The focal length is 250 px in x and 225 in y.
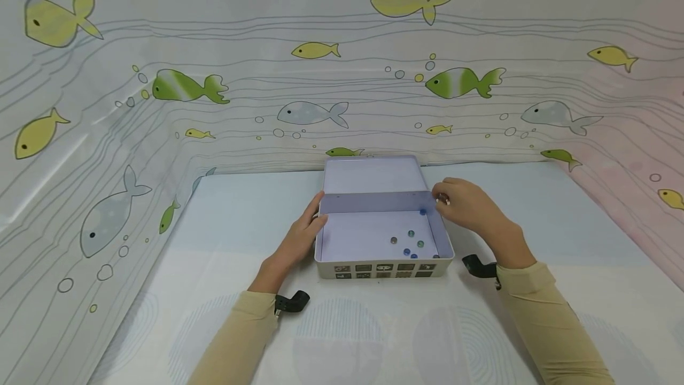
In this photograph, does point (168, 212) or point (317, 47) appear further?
point (168, 212)

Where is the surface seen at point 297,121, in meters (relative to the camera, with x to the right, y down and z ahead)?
(-0.118, -0.189, 0.599)

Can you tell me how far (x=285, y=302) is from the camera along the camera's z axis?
41.2cm

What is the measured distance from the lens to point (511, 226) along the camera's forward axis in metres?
0.38

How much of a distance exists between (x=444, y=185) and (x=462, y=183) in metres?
0.03

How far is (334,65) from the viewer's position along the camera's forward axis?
505 mm

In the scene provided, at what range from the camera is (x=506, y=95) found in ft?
1.91

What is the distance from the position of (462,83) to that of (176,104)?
0.62m

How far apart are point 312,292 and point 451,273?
267mm

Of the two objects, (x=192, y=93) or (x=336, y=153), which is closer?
(x=192, y=93)

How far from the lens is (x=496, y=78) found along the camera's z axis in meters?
0.55

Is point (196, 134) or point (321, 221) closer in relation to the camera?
point (321, 221)

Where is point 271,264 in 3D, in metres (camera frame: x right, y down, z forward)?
(-0.130, 0.138, 0.431)

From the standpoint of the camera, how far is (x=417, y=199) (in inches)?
22.59

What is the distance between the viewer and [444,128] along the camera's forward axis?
630mm

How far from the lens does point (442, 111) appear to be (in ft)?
1.96

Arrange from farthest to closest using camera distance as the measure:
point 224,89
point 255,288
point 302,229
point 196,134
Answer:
1. point 196,134
2. point 224,89
3. point 302,229
4. point 255,288

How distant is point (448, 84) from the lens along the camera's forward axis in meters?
0.54

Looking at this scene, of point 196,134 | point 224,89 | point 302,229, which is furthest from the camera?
point 196,134

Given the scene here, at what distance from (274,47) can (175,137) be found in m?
0.32

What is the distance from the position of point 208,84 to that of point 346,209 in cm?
40.4

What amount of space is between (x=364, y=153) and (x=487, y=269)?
0.42 meters

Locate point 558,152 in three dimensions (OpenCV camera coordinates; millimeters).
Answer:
(573, -122, 680)
